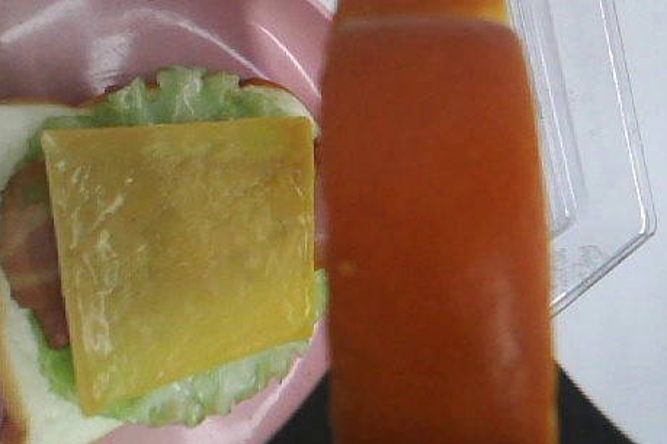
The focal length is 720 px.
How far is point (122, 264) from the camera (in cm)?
21.2
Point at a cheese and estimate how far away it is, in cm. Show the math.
Pixel: (183, 221)
Opposite edges: (61, 273), (313, 237)
Size in the image = √((313 − 61)² + (273 − 237)²) = 255 px
Actual size ≈ 8.3 cm
Depth = focal length × actual size ÷ size in the image = 720 × 8.3 ÷ 255 = 23.4 cm
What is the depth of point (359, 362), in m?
0.061
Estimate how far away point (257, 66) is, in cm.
27.9
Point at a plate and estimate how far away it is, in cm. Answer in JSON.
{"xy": [89, 3], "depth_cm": 23.6}
